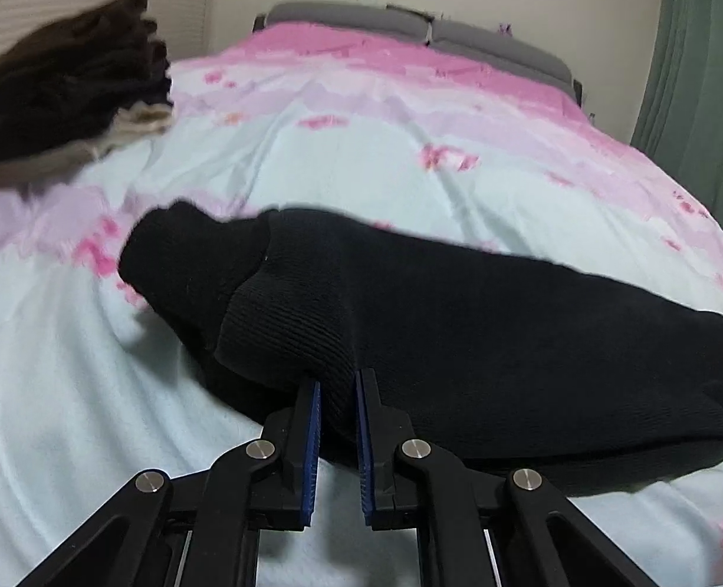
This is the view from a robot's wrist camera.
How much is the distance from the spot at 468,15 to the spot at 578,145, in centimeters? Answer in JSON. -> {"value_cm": 164.8}
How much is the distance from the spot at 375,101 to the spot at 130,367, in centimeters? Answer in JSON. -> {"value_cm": 57.3}
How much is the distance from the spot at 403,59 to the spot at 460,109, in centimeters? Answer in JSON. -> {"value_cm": 85.1}
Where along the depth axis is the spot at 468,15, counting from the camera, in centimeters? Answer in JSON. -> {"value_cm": 164.4}
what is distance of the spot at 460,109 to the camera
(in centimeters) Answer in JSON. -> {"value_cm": 58.7}
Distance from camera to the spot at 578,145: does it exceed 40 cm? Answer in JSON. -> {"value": true}
